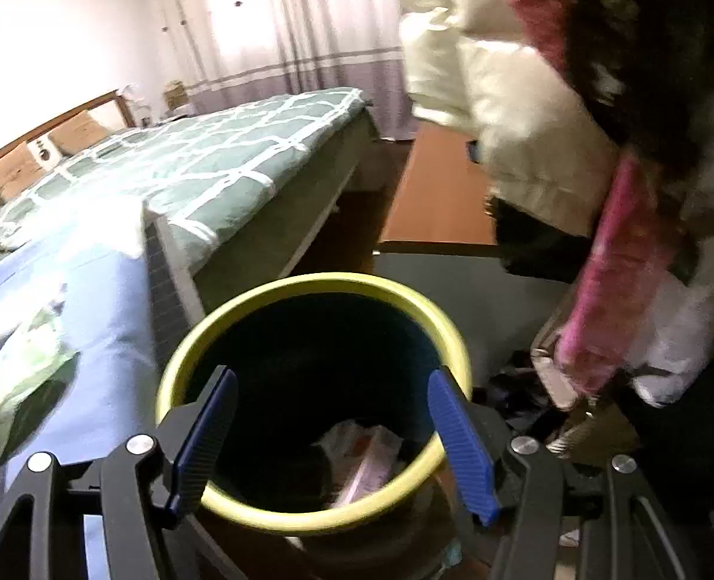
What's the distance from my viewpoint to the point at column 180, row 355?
Close to 28.4 centimetres.
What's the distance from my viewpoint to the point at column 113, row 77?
Close to 228.8 centimetres.
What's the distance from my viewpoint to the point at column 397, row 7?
Close to 213.5 centimetres.
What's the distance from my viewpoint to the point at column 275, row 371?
Close to 37.4 centimetres.
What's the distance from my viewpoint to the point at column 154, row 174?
Close to 127.0 centimetres.
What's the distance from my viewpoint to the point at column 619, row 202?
Close to 14.3 centimetres.
